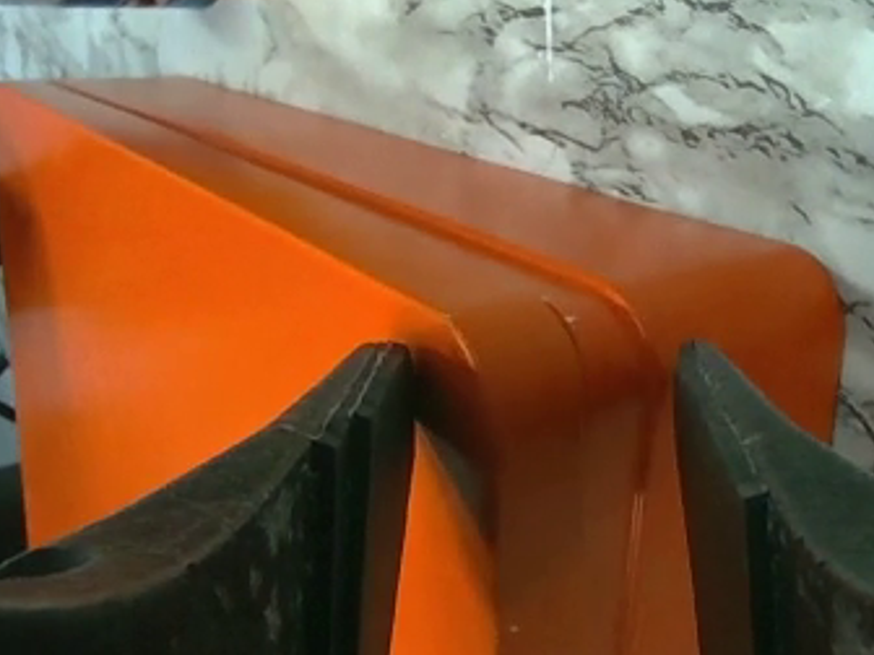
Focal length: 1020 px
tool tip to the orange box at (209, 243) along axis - 4.5cm
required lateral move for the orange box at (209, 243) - left
